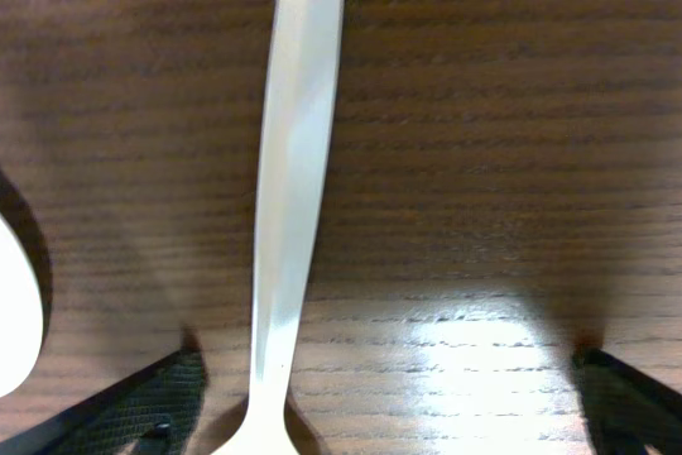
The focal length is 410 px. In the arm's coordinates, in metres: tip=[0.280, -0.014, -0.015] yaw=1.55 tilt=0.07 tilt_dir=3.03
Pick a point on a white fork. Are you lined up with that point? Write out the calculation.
White fork: at (302, 71)
Where the gripper would land: (382, 373)
Gap right in the picture ≈ -0.013 m
Gap up in the picture ≈ 0.066 m
Picture right, in the arm's axes = (cos(yaw), sin(yaw)) = (cos(1.55), sin(1.55)) = (0.021, 1.000)
Picture up, in the arm's axes = (-sin(yaw), cos(yaw)) = (-1.000, 0.021)
Move = gap right × picture right + gap up × picture up = -0.013 × (0.021, 1.000) + 0.066 × (-1.000, 0.021) = (-0.066, -0.012) m
New position = tip + move = (0.280, -0.014) + (-0.066, -0.012) = (0.214, -0.026) m
Distance to move = √((-0.066)² + (-0.012)²) = 0.067 m
Lined up (within 0.02 m)? 0.067 ≥ 0.02, so no
